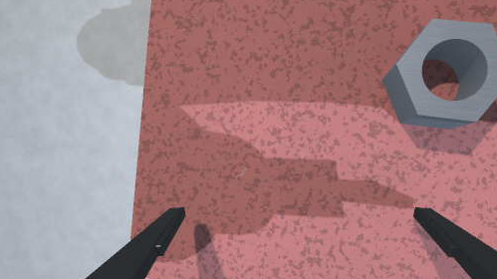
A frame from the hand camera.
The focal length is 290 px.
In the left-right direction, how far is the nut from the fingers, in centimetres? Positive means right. 7.2
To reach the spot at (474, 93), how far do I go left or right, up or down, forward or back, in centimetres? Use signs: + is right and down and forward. (6.8, -5.1, 0.6)
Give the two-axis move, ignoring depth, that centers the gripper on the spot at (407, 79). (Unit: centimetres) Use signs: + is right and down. (4.2, -5.6)
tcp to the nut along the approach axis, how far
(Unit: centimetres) 1.8
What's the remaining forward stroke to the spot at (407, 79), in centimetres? 0.8
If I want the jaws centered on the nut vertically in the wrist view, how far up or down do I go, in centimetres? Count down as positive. -6.1
